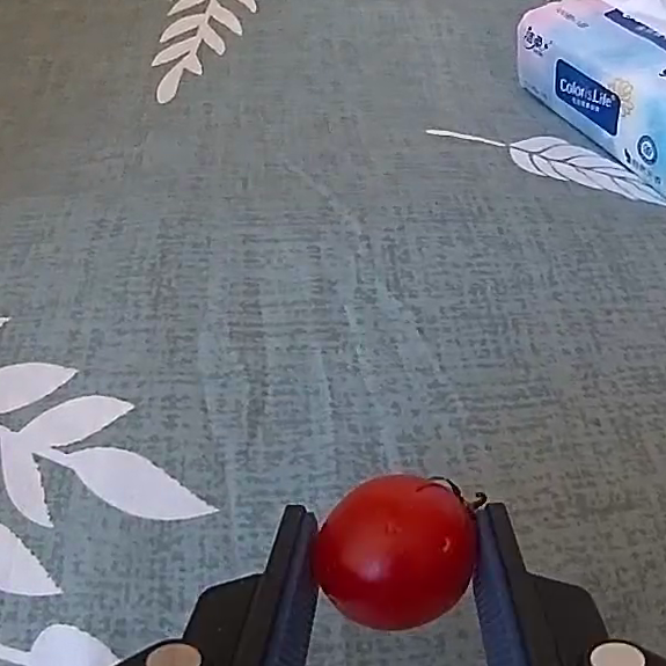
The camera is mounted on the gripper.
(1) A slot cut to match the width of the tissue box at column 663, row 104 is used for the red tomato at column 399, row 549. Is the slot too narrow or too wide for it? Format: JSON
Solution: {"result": "too wide"}
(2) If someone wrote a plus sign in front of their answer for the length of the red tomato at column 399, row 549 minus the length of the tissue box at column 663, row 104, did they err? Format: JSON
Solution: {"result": "yes"}
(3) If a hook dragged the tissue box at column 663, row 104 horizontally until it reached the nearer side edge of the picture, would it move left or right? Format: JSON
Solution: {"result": "right"}
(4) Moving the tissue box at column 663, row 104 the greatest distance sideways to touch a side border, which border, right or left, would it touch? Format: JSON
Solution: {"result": "left"}
